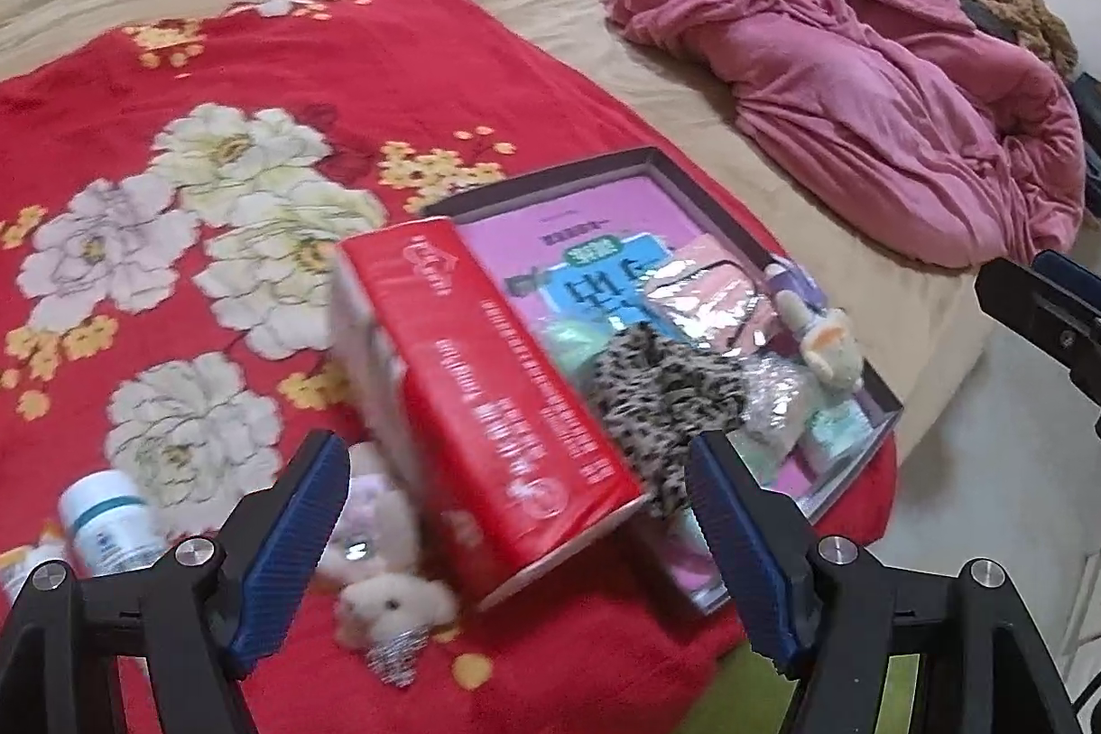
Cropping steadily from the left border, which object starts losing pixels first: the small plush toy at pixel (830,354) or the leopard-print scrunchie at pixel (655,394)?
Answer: the leopard-print scrunchie
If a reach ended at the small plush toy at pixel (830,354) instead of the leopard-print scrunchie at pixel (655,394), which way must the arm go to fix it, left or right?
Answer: left
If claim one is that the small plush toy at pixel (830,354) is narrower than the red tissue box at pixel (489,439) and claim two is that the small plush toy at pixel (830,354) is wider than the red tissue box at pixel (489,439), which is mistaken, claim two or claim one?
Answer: claim two
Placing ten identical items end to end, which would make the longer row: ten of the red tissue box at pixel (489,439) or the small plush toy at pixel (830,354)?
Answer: the red tissue box
